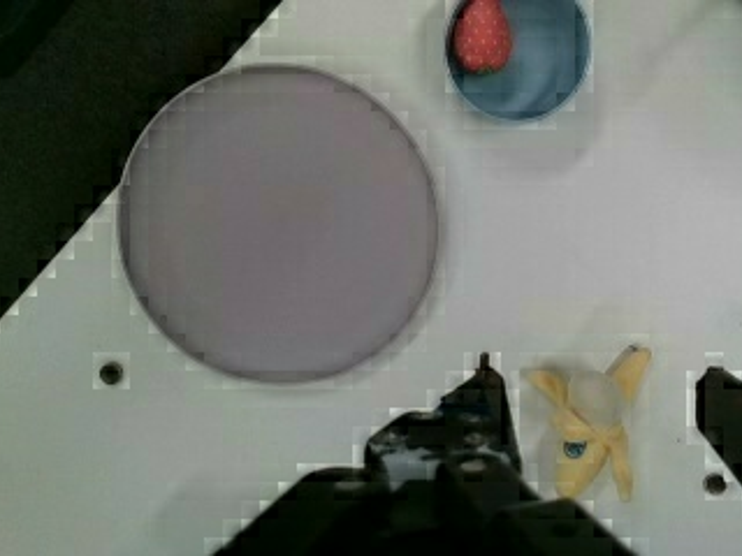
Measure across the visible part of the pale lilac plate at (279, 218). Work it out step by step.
True size ≈ 24.9 cm
Edge pixels: (279, 66), (279, 381)
Apparent size = 381 - 66 = 315 px
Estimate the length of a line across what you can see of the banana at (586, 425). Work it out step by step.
True size ≈ 10.0 cm
Edge pixels: (586, 367), (586, 492)
Apparent size = 492 - 367 = 125 px
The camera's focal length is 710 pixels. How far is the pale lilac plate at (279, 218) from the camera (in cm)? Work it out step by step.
Depth = focal length * true size / apparent size = 710 * 24.9 / 315 = 56.1 cm
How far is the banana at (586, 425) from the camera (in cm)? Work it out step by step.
Depth = focal length * true size / apparent size = 710 * 10.0 / 125 = 56.8 cm
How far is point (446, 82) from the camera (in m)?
0.576
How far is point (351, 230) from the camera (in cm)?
56.9
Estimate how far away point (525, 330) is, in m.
0.576
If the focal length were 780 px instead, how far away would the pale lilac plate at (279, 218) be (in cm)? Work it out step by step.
Depth = focal length * true size / apparent size = 780 * 24.9 / 315 = 61.7 cm
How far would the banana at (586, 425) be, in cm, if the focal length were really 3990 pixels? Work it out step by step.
Depth = focal length * true size / apparent size = 3990 * 10.0 / 125 = 319.2 cm
